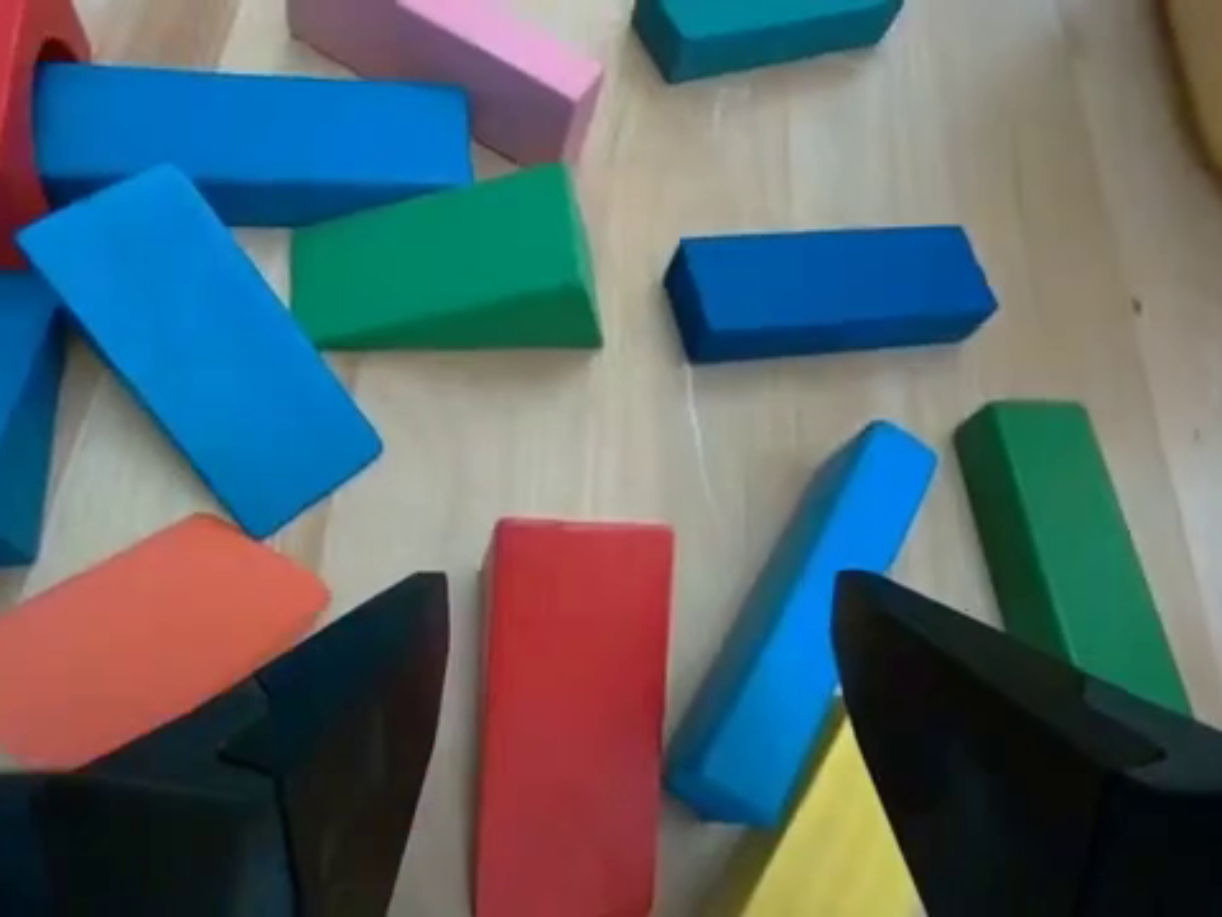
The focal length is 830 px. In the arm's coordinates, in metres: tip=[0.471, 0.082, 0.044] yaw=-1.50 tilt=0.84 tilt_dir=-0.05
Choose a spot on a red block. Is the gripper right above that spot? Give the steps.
Red block: at (576, 574)
Spot straight below the gripper: (610, 646)
Gap right in the picture: about -0.006 m
Gap up in the picture: about 0.009 m
Picture right, in the arm's axes = (cos(yaw), sin(yaw)) = (cos(-1.50), sin(-1.50)) = (0.071, -0.997)
Picture up, in the arm's axes = (-sin(yaw), cos(yaw)) = (0.997, 0.071)
Move = gap right * picture right + gap up * picture up = -0.006 * (0.071, -0.997) + 0.009 * (0.997, 0.071) = (0.009, 0.007) m
New position = tip + move = (0.471, 0.082) + (0.009, 0.007) = (0.480, 0.089) m
Distance to move = sqrt(0.009^2 + 0.007^2) = 0.011 m
Lined up (within 0.02 m)? 0.011 < 0.02, so yes
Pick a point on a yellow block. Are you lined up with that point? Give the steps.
Yellow block: at (821, 869)
Spot straight below the gripper: (610, 646)
Gap right in the picture: about 0.035 m
Gap up in the picture: about -0.033 m
Picture right, in the arm's axes = (cos(yaw), sin(yaw)) = (cos(-1.50), sin(-1.50)) = (0.071, -0.997)
Picture up, in the arm's axes = (-sin(yaw), cos(yaw)) = (0.997, 0.071)
Move = gap right * picture right + gap up * picture up = 0.035 * (0.071, -0.997) + (-0.033) * (0.997, 0.071) = (-0.030, -0.037) m
New position = tip + move = (0.471, 0.082) + (-0.030, -0.037) = (0.441, 0.045) m
Distance to move = sqrt((-0.030)^2 + (-0.037)^2) = 0.048 m
Lined up (within 0.02 m)? 0.048 >= 0.02, so no
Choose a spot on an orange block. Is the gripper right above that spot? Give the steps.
Orange block: at (136, 640)
Spot straight below the gripper: (610, 646)
Gap right in the picture: about -0.070 m
Gap up in the picture: about -0.003 m
Picture right, in the arm's axes = (cos(yaw), sin(yaw)) = (cos(-1.50), sin(-1.50)) = (0.071, -0.997)
Picture up, in the arm's axes = (-sin(yaw), cos(yaw)) = (0.997, 0.071)
Move = gap right * picture right + gap up * picture up = -0.070 * (0.071, -0.997) + (-0.003) * (0.997, 0.071) = (-0.008, 0.070) m
New position = tip + move = (0.471, 0.082) + (-0.008, 0.070) = (0.463, 0.152) m
Distance to move = sqrt((-0.008)^2 + 0.070^2) = 0.070 m
Lined up (within 0.02 m)? 0.070 >= 0.02, so no
